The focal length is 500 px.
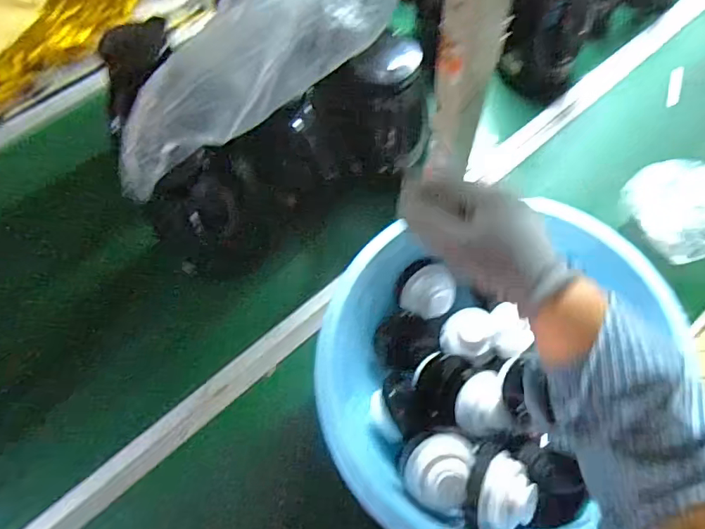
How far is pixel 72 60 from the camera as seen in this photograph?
805mm

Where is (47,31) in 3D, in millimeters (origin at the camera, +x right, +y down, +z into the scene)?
(-450, -351, 781)

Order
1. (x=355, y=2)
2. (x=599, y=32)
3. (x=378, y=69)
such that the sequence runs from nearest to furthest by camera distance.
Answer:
(x=355, y=2) → (x=378, y=69) → (x=599, y=32)

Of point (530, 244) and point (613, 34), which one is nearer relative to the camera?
point (530, 244)

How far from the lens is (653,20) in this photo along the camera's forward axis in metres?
0.833

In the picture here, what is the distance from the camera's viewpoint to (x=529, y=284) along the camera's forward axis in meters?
0.330

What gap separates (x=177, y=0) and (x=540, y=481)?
89.7cm

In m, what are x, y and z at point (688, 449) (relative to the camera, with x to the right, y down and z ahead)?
(0.204, 0.111, 0.291)

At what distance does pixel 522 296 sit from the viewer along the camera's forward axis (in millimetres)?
333

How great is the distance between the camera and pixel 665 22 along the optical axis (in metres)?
0.830

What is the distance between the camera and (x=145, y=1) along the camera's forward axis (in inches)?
33.37

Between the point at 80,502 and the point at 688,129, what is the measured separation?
0.991 meters

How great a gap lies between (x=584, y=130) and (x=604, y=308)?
531mm

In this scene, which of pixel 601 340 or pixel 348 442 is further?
pixel 348 442

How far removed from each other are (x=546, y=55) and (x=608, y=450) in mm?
612

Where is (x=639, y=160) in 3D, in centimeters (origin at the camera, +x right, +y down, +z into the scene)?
(46.4, -16.7, 75.1)

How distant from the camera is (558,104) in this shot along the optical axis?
76.9 centimetres

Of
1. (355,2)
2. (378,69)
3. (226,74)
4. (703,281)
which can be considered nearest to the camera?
(355,2)

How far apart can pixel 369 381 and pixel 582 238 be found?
286 millimetres

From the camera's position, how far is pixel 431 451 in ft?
1.604

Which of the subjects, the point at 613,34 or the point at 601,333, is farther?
the point at 613,34

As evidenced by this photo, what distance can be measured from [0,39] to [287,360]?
0.753 meters

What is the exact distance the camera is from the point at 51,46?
77.4 centimetres
